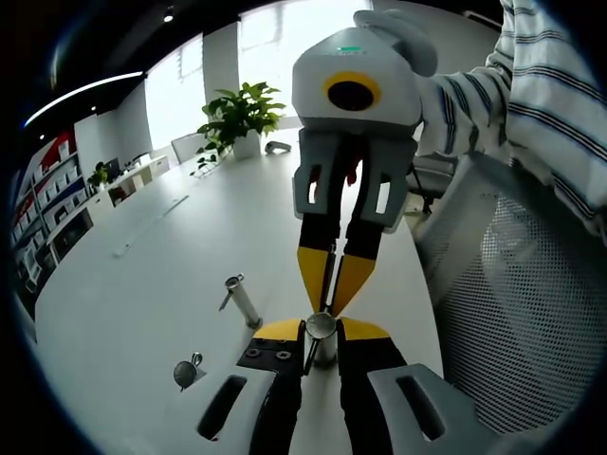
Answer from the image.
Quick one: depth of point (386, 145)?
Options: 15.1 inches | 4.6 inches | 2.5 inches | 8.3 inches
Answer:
4.6 inches
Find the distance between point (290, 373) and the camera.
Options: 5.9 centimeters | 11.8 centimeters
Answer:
5.9 centimeters
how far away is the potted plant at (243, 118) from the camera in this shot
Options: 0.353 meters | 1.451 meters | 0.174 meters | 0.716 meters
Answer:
0.716 meters
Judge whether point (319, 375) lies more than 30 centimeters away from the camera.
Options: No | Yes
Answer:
No
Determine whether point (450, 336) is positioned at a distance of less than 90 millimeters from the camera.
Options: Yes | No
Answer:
No
